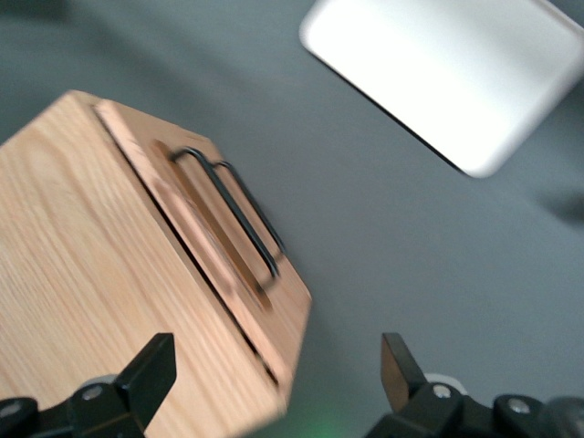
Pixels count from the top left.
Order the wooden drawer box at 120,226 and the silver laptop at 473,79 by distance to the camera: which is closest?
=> wooden drawer box
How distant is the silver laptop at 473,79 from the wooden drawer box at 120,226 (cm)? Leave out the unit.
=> 56.9
